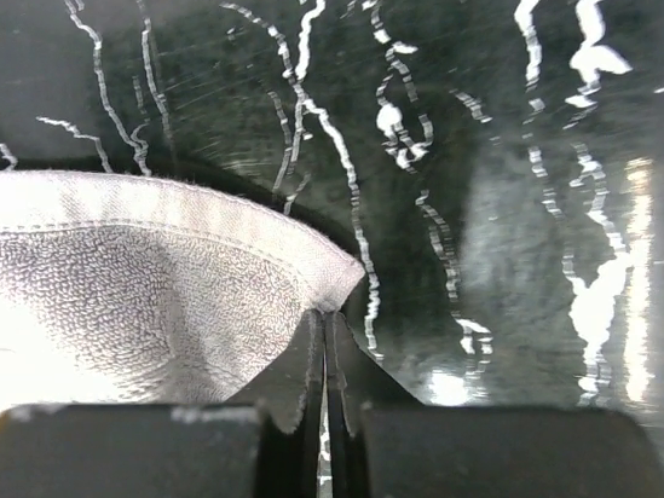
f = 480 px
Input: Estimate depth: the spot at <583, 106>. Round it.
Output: ~5 in
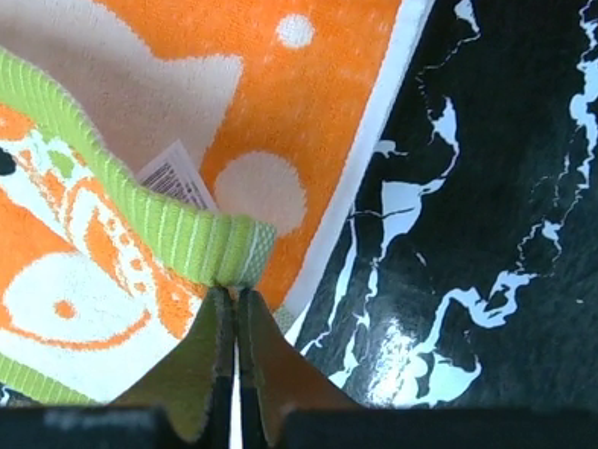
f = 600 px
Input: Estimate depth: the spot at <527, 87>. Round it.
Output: ~7 in
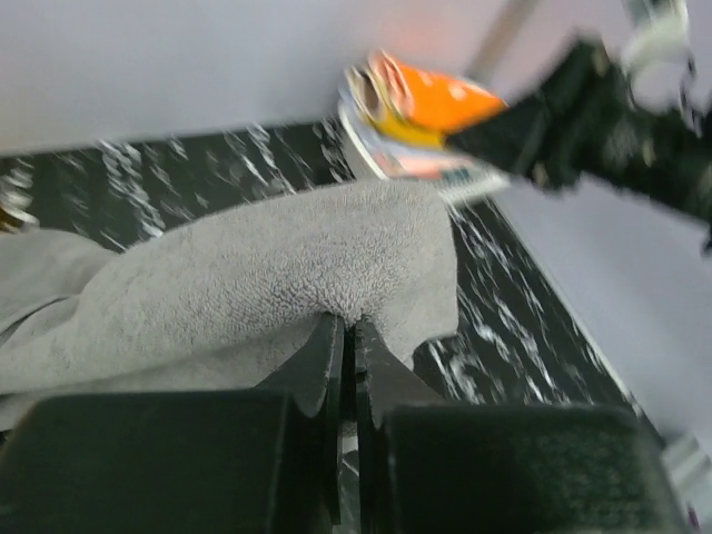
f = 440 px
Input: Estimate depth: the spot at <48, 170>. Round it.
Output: ~23 in
